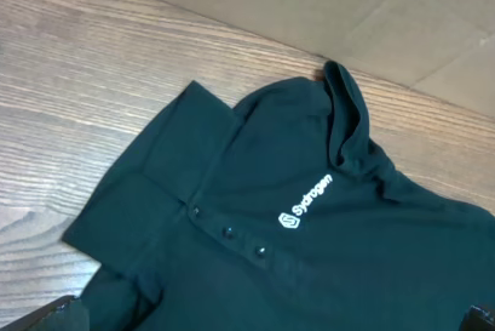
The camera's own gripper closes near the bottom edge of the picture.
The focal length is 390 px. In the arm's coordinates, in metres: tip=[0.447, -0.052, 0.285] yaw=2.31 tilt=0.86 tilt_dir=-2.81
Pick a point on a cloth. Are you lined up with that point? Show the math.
Cloth: at (294, 274)
Spot straight below the gripper: (135, 309)
Gap right in the picture ≈ 0.156 m
Gap up in the picture ≈ 0.036 m
Picture right, in the arm's axes = (cos(yaw), sin(yaw)) = (cos(2.31), sin(2.31)) = (-0.674, 0.739)
Picture up, in the arm's axes = (-sin(yaw), cos(yaw)) = (-0.739, -0.674)
Move = gap right × picture right + gap up × picture up = 0.156 × (-0.674, 0.739) + 0.036 × (-0.739, -0.674) = (-0.132, 0.091) m
Goal = tip + move = (0.447, -0.052) + (-0.132, 0.091) = (0.315, 0.039) m
Distance to move = √((-0.132)² + 0.091²) = 0.160 m
Lined up (within 0.02 m)? 0.160 ≥ 0.02, so no
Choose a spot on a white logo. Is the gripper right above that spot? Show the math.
White logo: at (289, 220)
Spot straight below the gripper: (135, 309)
Gap right in the picture ≈ 0.148 m
Gap up in the picture ≈ 0.094 m
Picture right, in the arm's axes = (cos(yaw), sin(yaw)) = (cos(2.31), sin(2.31)) = (-0.674, 0.739)
Picture up, in the arm's axes = (-sin(yaw), cos(yaw)) = (-0.739, -0.674)
Move = gap right × picture right + gap up × picture up = 0.148 × (-0.674, 0.739) + 0.094 × (-0.739, -0.674) = (-0.169, 0.046) m
Goal = tip + move = (0.447, -0.052) + (-0.169, 0.046) = (0.278, -0.006) m
Distance to move = √((-0.169)² + 0.046²) = 0.175 m
Lined up (within 0.02 m)? 0.175 ≥ 0.02, so no
